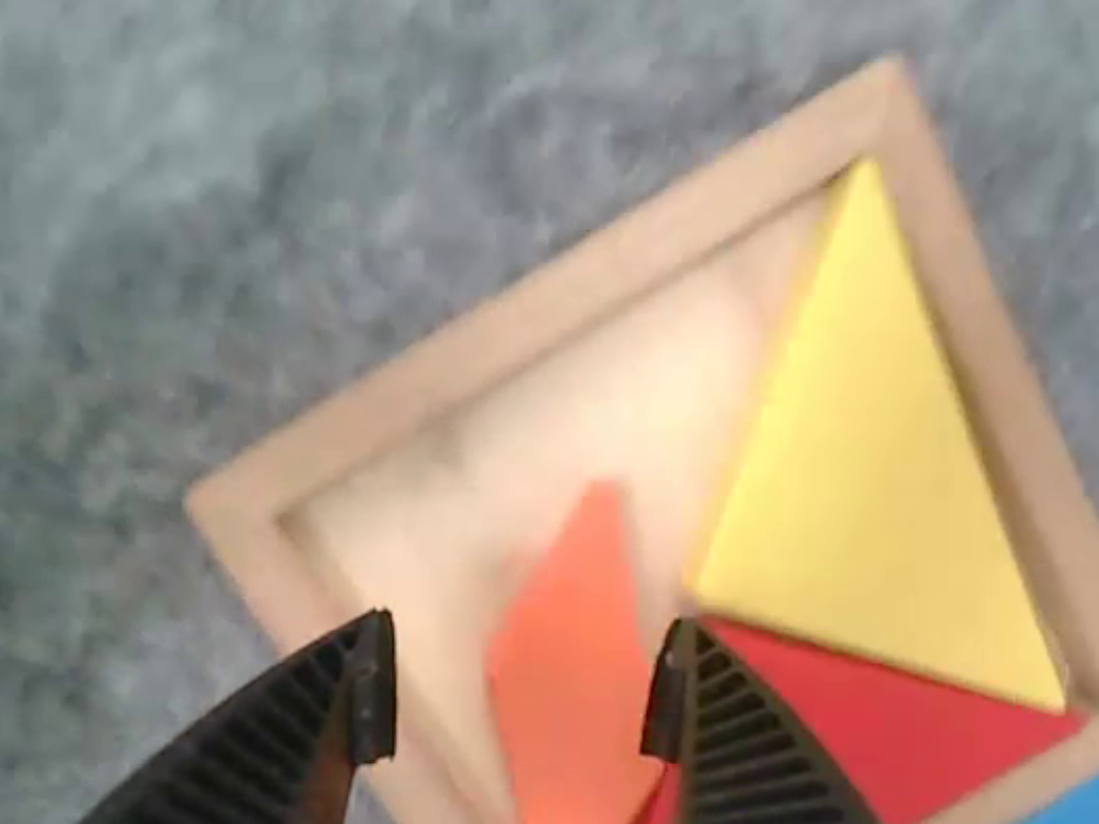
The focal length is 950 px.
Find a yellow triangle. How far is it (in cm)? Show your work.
Position in the image: (878, 455)
Opposite edges: (711, 526), (972, 432)
Apparent size = sqrt((972 - 711)^2 + (526 - 432)^2) = 277 px
Physical size: about 4.4 cm
Distance from the camera = focal length * physical size / apparent size = 950 * 4.4 / 277 = 15.1 cm
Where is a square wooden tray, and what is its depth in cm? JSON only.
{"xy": [472, 361], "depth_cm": 14.4}
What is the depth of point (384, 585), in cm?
15.5
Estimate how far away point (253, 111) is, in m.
0.142
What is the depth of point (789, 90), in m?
0.147
